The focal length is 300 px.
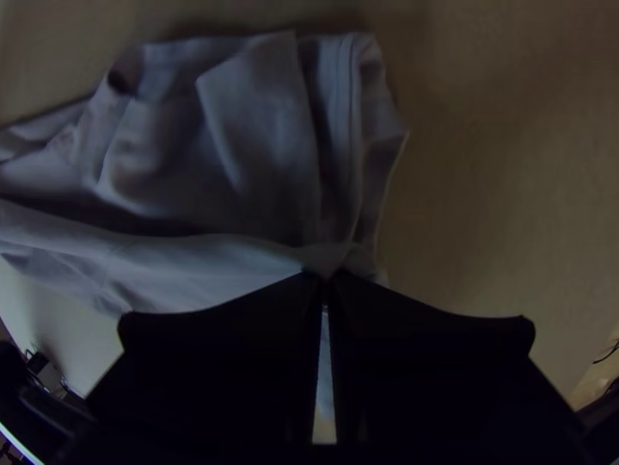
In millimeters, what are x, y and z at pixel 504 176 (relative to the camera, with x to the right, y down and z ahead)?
(114, -30, 144)

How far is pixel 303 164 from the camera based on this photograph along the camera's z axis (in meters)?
0.124

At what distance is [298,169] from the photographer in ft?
0.411

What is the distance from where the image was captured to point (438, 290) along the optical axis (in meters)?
0.182

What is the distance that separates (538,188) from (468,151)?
5.9 centimetres

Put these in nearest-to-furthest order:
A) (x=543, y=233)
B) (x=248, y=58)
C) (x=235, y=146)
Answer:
(x=248, y=58) < (x=235, y=146) < (x=543, y=233)

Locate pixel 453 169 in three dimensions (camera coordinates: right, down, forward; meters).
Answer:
(0.080, -0.034, 0.147)

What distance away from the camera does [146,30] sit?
0.131 m

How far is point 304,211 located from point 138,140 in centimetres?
9.8

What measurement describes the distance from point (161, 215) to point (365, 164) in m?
0.109

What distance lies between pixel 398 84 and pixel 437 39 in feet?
0.113

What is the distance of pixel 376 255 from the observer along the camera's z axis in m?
0.174

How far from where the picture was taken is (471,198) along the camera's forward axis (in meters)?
0.153

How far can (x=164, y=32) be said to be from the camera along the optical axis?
13.0 cm

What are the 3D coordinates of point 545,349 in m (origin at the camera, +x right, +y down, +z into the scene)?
(0.223, 0.123, 0.202)

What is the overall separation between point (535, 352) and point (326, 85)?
0.290 m

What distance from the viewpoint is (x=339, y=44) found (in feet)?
0.336

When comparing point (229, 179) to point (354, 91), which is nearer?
point (354, 91)

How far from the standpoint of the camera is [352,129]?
117mm

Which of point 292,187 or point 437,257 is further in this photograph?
point 437,257

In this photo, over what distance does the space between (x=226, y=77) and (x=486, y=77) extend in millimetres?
133

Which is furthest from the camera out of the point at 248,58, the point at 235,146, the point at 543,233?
the point at 543,233

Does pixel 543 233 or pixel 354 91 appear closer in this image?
pixel 354 91
